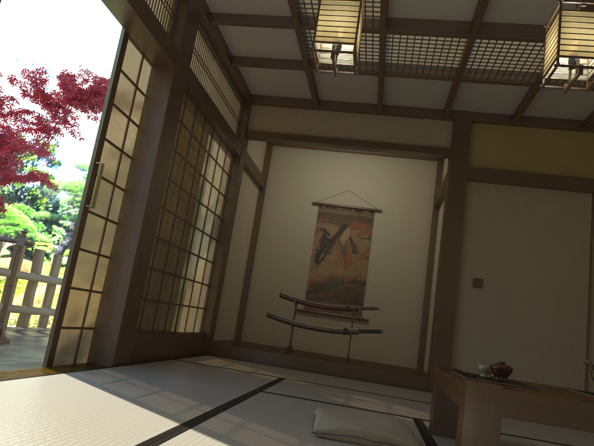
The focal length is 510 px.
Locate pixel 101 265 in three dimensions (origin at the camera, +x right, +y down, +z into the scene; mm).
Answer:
(-1362, 293, 3578)

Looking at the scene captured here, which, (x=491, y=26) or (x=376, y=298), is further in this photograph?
(x=376, y=298)

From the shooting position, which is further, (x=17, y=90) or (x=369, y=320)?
(x=17, y=90)

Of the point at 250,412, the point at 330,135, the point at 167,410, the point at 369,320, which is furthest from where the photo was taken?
the point at 369,320

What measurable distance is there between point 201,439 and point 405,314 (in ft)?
16.7

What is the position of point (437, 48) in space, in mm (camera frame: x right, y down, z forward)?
(1211, -1507, 4446)

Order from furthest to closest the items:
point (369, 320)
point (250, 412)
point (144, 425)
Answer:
point (369, 320) > point (250, 412) > point (144, 425)

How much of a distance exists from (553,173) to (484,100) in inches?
42.7

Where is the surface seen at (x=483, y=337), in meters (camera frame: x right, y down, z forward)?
(1.88, 1.15, 5.19)

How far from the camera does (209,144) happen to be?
5103 mm

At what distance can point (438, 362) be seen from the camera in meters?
5.12

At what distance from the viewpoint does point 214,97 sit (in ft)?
16.6

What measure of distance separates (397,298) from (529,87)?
3.02 m

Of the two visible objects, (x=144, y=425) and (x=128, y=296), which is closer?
(x=144, y=425)

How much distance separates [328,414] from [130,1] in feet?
8.73

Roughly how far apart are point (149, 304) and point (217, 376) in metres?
0.87

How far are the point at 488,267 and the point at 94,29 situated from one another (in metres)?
9.30

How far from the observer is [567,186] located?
209 inches

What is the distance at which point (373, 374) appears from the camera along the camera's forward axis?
520 cm

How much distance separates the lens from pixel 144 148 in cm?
379

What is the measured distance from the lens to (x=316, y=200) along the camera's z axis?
23.4 feet

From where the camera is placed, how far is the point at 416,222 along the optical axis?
6.88 metres

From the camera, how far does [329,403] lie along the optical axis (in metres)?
3.25
